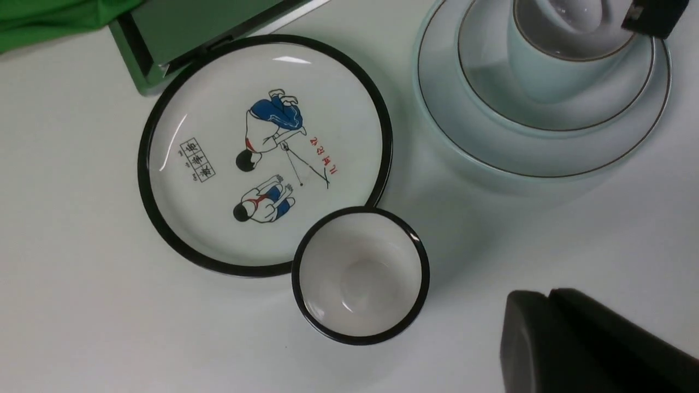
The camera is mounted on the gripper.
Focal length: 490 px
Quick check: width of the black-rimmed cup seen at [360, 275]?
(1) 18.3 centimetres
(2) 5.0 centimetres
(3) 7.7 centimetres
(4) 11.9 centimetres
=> (3) 7.7 centimetres
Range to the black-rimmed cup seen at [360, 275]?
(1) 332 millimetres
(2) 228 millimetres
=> (1) 332 millimetres
